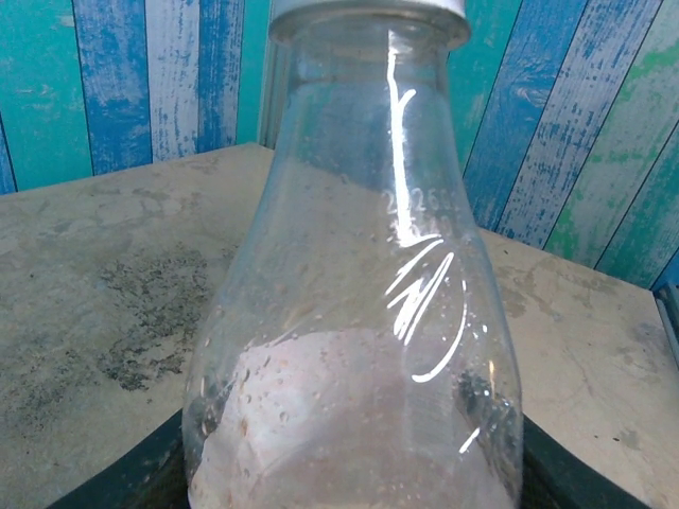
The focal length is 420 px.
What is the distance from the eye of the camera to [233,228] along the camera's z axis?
493 mm

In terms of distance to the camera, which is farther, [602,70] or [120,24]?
[602,70]

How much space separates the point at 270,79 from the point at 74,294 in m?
0.58

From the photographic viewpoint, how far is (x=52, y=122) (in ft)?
1.61

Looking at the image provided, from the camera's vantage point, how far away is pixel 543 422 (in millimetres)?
319

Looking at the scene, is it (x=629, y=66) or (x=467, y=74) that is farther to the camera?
(x=467, y=74)

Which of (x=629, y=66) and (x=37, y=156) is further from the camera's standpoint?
(x=629, y=66)

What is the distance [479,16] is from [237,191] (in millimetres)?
438

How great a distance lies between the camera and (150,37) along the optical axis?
22.06 inches

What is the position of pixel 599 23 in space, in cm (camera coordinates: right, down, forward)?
(34.2, -30.6, 54.2)

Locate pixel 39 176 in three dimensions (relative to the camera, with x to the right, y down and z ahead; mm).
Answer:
(-368, -96, 500)

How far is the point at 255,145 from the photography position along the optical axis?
788 millimetres

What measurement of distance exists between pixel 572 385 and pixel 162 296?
0.37m

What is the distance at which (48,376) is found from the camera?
269 millimetres

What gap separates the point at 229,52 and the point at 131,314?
1.733 ft

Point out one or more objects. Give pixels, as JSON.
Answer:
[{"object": "clear bottle", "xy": [350, 318]}]

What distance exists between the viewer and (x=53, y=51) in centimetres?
46.5

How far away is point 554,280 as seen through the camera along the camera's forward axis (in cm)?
54.1
